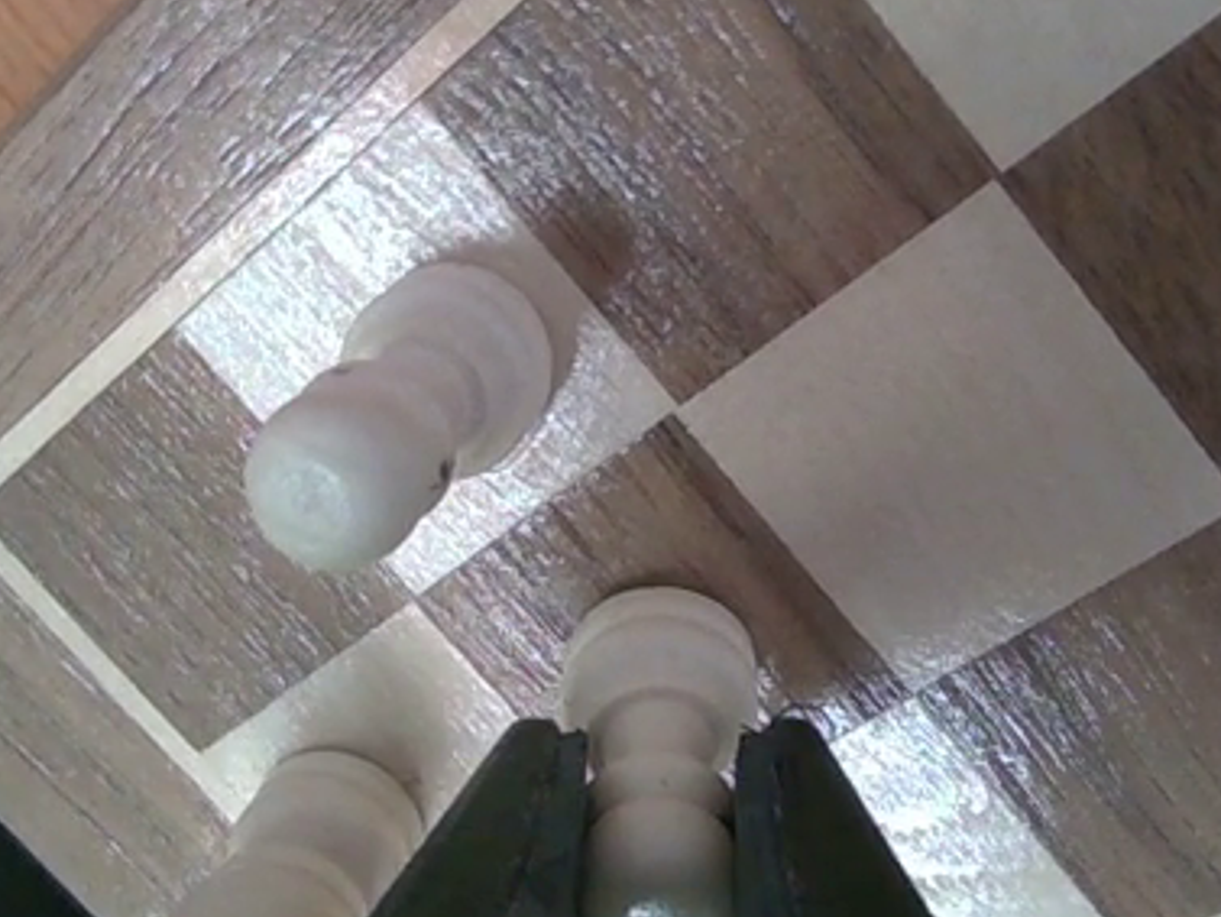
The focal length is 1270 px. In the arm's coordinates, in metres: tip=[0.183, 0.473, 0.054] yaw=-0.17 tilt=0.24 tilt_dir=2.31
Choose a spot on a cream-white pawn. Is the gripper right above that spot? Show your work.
Cream-white pawn: at (659, 682)
Where the gripper would land: (669, 791)
Offset right in the picture ≈ -0.001 m
Offset up in the picture ≈ 0.008 m
Picture right, in the arm's axes = (cos(yaw), sin(yaw)) = (cos(-0.17), sin(-0.17)) = (0.986, -0.169)
Picture up, in the arm's axes = (-sin(yaw), cos(yaw)) = (0.169, 0.986)
Move = offset right * picture right + offset up * picture up = -0.001 * (0.986, -0.169) + 0.008 * (0.169, 0.986) = (0.000, 0.008) m
Target = tip + move = (0.183, 0.473) + (0.000, 0.008) = (0.183, 0.481) m
Distance to move = sqrt(0.000^2 + 0.008^2) = 0.008 m
Lined up (within 0.02 m)? 0.008 < 0.02, so yes
